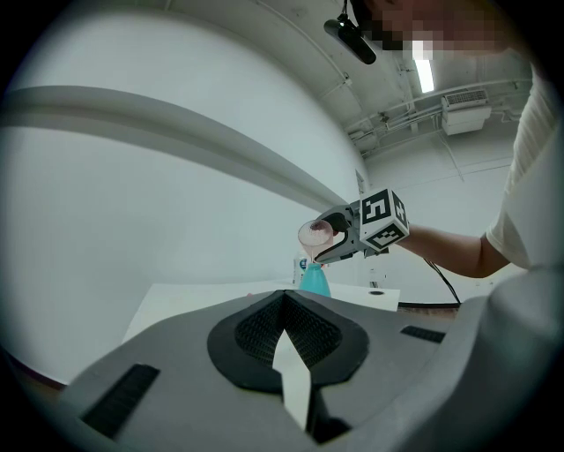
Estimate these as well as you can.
* **real distance point <210, 236> to point <189, 295> (feet):** 1
* **point <331, 128> camera range (feet):** 5
* **measured depth of point <369, 270> (feet):** 7
* **distance from point <390, 263> to point <335, 148> (feet):** 7
* **point <331, 128> to point <204, 139> dist (feet):** 5
* **distance from camera to point <210, 236> (feet):** 2
